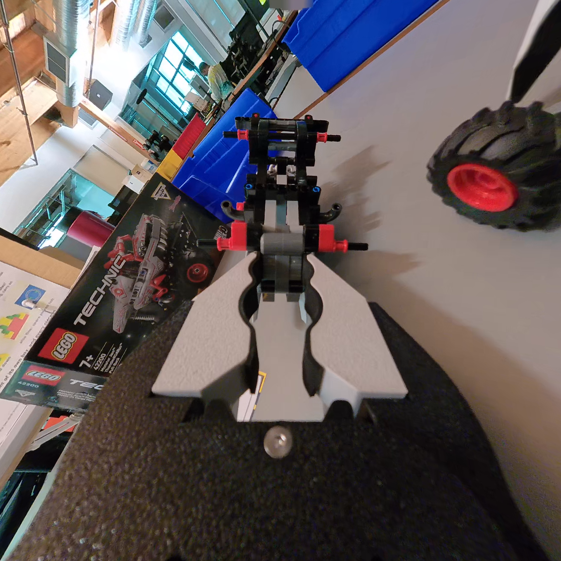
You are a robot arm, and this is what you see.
nearest pick (point [56, 63], point [174, 217]) = point [174, 217]
point [50, 436] z distance from camera (m) = 0.367
camera range gap point [66, 89] over point [120, 338] (m) = 4.000
excess range of point [212, 277] relative to point [356, 325] (m) = 0.286
